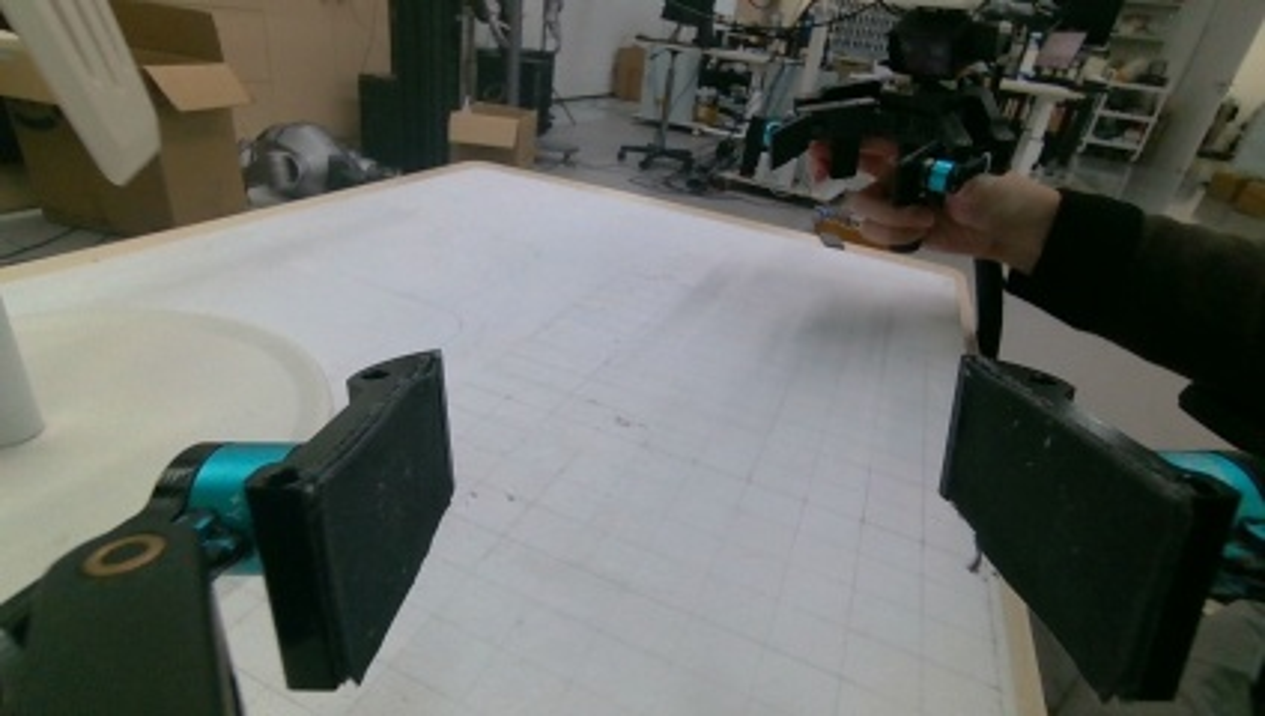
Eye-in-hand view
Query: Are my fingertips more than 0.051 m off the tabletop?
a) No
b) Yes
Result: b
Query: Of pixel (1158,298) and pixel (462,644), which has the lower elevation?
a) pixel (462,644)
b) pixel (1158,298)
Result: a
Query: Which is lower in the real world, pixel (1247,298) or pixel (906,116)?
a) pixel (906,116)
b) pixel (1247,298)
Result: b
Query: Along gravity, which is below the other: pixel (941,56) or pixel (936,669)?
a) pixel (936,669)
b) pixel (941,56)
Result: a
